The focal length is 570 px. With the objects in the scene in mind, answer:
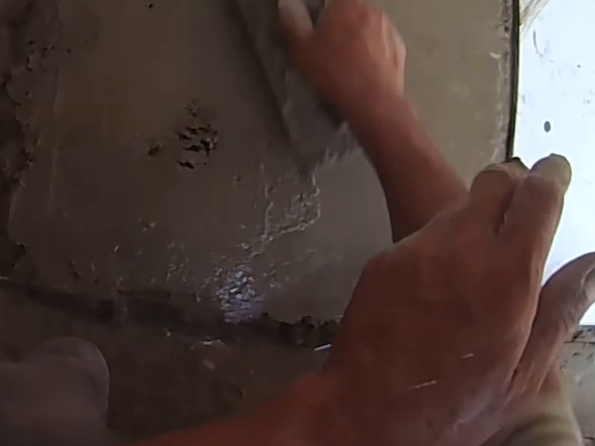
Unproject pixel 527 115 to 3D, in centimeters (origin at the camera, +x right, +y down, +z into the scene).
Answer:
(28.9, -11.6, 64.9)

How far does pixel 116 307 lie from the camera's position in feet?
1.687

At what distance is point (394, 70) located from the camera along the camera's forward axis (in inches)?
16.51

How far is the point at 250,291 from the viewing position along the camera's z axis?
21.38 inches

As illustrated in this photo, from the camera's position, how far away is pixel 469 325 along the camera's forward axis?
0.643 ft

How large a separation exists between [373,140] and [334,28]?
0.289ft

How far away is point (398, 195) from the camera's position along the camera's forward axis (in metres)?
0.390

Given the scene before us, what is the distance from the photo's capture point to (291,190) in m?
0.539

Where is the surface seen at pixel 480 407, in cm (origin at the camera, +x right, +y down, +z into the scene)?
(7.1, 6.5, 19.4)

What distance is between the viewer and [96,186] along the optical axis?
0.479 m

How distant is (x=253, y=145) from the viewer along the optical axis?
525 millimetres

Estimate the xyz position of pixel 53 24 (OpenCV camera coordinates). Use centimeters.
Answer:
(-20.9, -17.9, 45.1)

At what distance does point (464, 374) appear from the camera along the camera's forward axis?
0.191m

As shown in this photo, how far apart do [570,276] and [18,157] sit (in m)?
0.434
